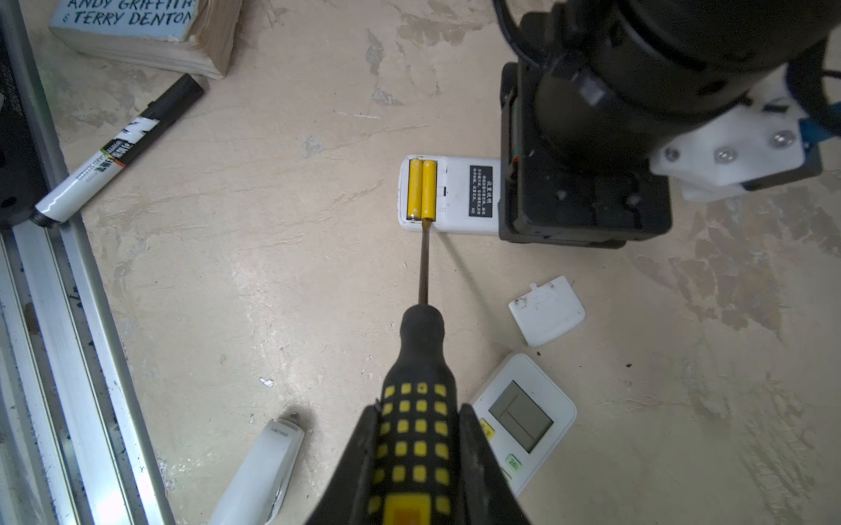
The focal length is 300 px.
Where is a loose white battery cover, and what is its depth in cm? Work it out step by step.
Position in the image: (545, 311)
Edge pixels: (517, 325), (575, 294)
Size in the image = √((575 − 517)² + (325 − 294)²) = 66 px
Physical size ≈ 4.9 cm
Distance from the camera = focal length × physical size ÷ size in the image = 300 × 4.9 ÷ 66 = 22.3 cm
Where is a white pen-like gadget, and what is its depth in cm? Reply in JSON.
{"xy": [264, 473], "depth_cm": 16.6}
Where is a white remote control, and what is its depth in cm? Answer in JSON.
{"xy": [459, 195], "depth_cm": 21.0}
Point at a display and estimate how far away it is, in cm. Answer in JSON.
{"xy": [524, 422], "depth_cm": 19.2}
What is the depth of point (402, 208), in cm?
21.4
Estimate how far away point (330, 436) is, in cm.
20.2
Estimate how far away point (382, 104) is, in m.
0.245
